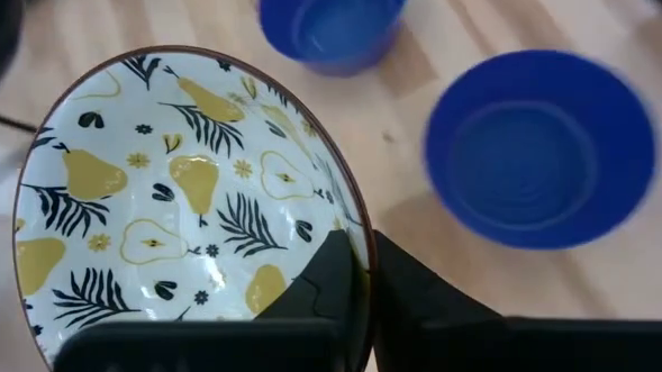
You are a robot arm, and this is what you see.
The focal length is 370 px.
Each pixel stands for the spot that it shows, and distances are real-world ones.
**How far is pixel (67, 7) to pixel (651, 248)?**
About 62 cm, straight-line.

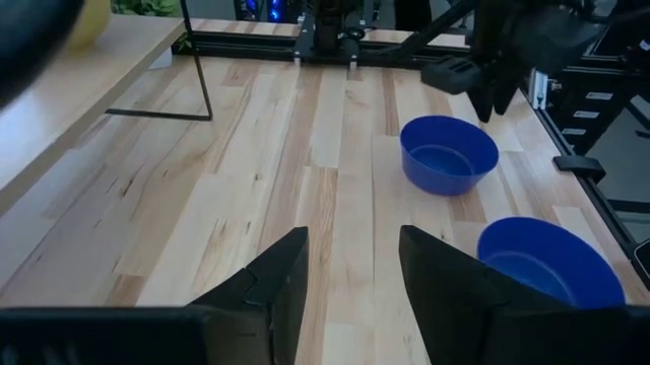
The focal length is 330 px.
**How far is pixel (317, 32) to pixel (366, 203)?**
About 39 cm, straight-line.

